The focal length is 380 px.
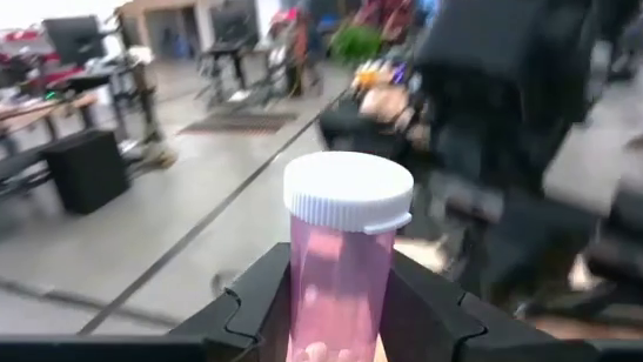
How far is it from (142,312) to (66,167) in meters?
1.498

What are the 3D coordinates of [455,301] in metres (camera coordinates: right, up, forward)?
(0.025, -0.023, 0.072)

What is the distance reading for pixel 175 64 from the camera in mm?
5877

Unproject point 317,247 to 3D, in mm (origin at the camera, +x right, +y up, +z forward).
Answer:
(-1, -14, 83)

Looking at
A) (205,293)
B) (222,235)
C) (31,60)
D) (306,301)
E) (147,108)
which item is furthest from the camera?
(147,108)

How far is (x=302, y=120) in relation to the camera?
15.653 feet

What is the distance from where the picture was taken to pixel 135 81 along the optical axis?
3.882 metres

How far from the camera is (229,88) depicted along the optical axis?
567.6 centimetres

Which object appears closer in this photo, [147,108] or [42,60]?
[42,60]

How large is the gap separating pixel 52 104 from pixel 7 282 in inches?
59.48

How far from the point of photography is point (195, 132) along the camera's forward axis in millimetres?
4631

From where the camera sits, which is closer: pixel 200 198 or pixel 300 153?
pixel 200 198

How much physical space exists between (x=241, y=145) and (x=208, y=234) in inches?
68.63

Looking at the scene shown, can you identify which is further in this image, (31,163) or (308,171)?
(31,163)

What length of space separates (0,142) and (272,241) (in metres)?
2.337

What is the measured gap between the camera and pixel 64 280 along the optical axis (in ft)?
6.962

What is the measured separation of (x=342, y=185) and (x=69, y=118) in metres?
3.997

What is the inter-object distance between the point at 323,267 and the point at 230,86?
5.957 m

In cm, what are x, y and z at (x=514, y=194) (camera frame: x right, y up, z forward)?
(9.8, -0.7, 19.8)

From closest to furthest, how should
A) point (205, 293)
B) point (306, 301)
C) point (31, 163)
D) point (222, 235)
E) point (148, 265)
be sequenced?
point (306, 301)
point (205, 293)
point (148, 265)
point (222, 235)
point (31, 163)

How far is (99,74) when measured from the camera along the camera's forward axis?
3.462 m

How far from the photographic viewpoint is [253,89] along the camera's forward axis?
5616 millimetres

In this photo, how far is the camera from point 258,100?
555.3cm
